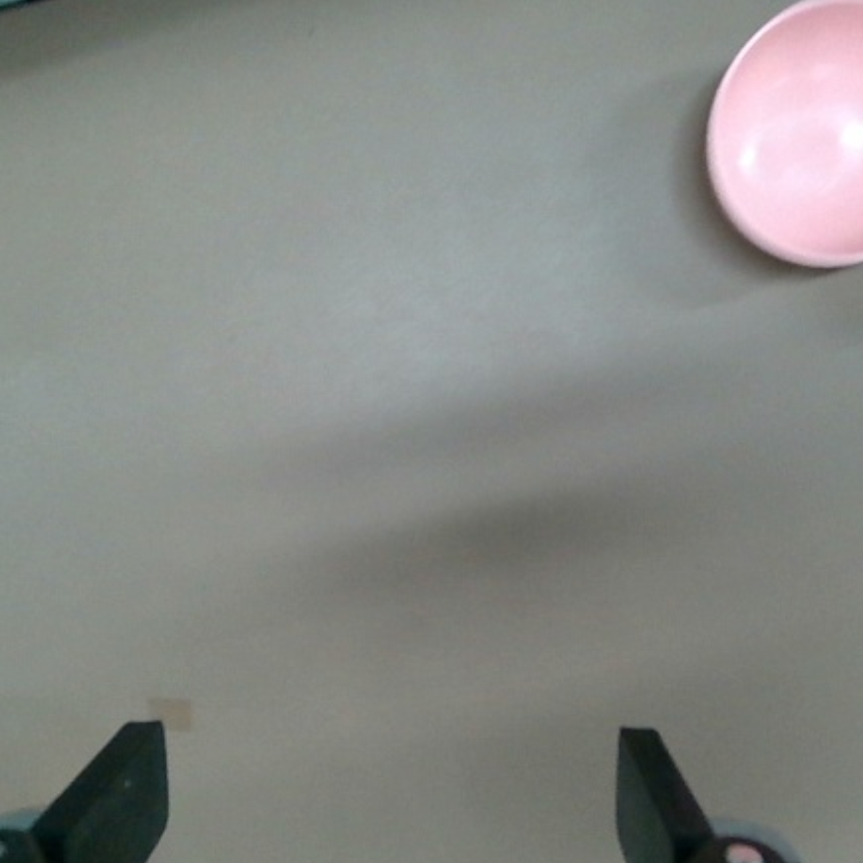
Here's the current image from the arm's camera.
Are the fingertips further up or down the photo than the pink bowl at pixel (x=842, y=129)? Down.
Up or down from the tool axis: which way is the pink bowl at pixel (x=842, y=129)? Up.
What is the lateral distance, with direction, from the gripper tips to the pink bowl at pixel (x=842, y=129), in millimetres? 238 mm to the right.
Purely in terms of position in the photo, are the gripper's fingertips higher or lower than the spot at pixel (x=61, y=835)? Higher.
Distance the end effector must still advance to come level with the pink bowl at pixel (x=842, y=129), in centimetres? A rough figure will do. Around 30 cm.
